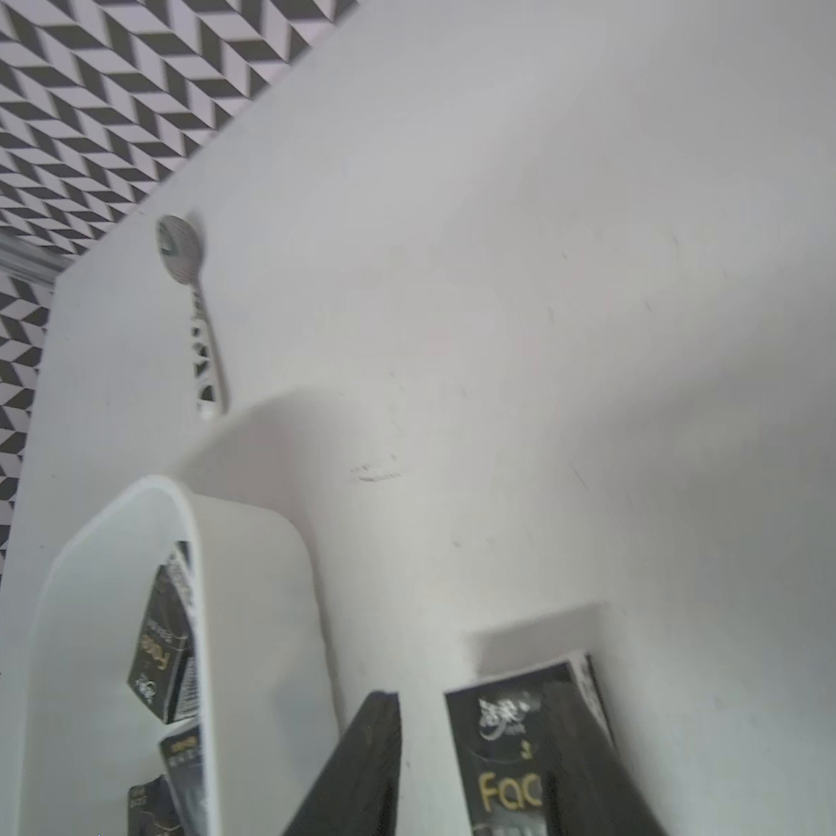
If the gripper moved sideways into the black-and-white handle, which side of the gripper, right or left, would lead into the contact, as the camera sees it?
left
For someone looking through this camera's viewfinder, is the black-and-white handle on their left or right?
left
